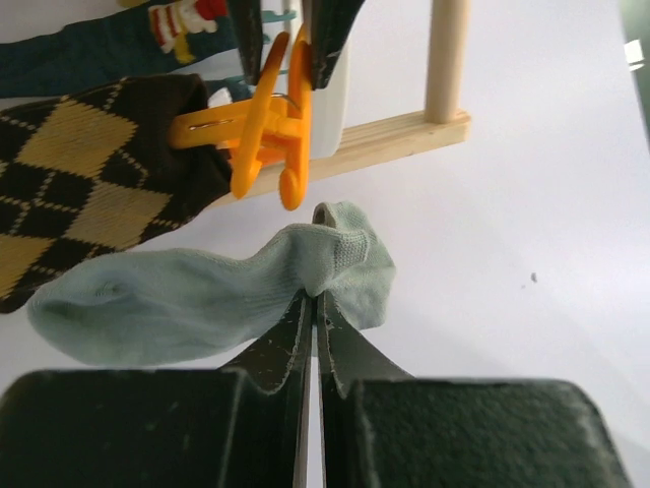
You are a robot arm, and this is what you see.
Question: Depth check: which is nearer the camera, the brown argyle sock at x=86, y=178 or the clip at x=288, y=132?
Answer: the clip

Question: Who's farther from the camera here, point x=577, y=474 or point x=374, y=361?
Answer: point x=374, y=361

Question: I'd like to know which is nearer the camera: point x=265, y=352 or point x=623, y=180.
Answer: point x=265, y=352

